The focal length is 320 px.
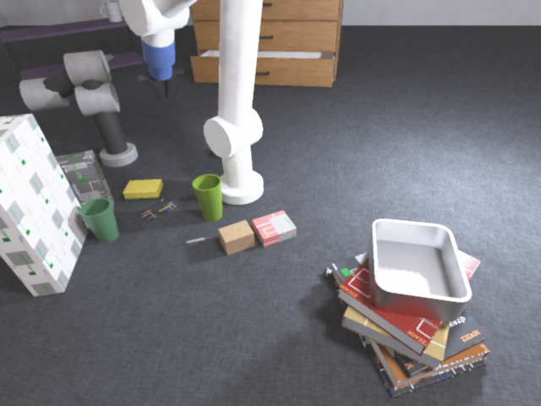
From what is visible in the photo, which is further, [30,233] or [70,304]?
[70,304]

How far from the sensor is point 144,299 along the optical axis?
623 mm

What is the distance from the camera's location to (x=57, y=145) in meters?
1.146

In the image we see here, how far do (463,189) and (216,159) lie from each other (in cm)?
71.4

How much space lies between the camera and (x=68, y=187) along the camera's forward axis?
28.28 inches

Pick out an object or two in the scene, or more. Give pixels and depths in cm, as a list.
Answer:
- cup (209,196): 73.7 cm
- box (36,209): 59.2 cm

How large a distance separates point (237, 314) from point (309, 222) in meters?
0.288

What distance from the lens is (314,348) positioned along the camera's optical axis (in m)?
0.536

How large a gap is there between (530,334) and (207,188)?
0.691 metres

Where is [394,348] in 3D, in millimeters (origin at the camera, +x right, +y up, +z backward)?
(183, -216, -477)

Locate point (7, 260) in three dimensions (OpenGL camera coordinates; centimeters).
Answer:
(-46.8, -10.3, -57.3)

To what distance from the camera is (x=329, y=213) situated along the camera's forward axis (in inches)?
31.58

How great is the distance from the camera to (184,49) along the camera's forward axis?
217.5 cm

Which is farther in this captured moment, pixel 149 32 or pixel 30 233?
pixel 149 32

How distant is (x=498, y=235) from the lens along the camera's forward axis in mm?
722

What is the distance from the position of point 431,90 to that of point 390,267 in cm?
119.4

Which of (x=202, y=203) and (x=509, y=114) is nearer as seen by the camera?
(x=202, y=203)

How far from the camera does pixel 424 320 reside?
45.4 centimetres
